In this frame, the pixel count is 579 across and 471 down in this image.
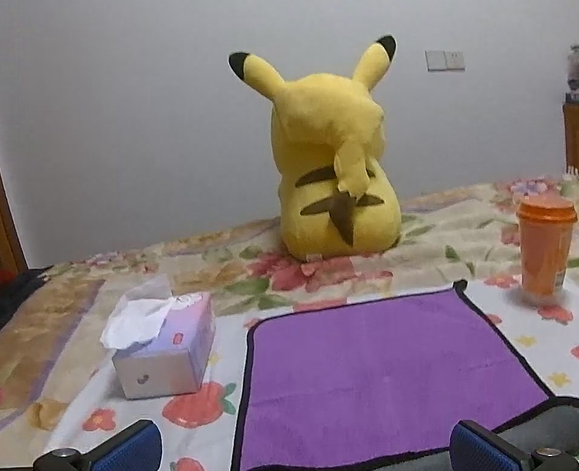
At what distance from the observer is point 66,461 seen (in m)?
0.08

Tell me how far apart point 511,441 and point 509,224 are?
714 millimetres

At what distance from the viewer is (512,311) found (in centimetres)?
52.2

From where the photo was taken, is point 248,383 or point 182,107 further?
point 182,107

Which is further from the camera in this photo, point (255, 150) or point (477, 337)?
point (255, 150)

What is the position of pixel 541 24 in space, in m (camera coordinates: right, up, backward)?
(1.124, 1.039, -1.679)

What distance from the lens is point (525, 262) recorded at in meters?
0.53

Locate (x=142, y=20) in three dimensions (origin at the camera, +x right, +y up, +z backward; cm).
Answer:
(-60.0, 90.9, -164.0)

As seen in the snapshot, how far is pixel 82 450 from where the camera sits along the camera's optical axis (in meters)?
0.37

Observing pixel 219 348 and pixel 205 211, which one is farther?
pixel 205 211

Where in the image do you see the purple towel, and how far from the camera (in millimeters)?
(382,365), 451 millimeters

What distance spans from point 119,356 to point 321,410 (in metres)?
0.22

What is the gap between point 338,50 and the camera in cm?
172.6

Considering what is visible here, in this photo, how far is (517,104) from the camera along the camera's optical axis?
5.882 feet

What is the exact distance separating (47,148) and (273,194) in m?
1.02

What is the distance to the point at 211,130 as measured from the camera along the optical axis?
1.78 meters

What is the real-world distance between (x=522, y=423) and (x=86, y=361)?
563 millimetres

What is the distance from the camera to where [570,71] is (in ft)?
5.62
